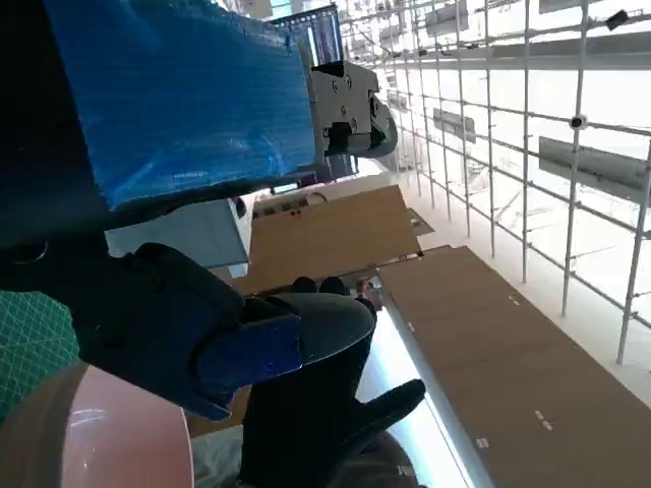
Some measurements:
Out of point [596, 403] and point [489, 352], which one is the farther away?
Point [489, 352].
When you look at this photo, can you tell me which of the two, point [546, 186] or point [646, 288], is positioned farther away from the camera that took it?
Point [546, 186].
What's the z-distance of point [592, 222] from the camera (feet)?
9 feet.
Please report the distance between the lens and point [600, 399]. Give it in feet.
6 feet.
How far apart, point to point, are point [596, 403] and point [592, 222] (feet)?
4 feet.
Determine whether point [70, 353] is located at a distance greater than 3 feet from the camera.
No.
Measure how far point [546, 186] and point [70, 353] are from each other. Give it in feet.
11 feet.
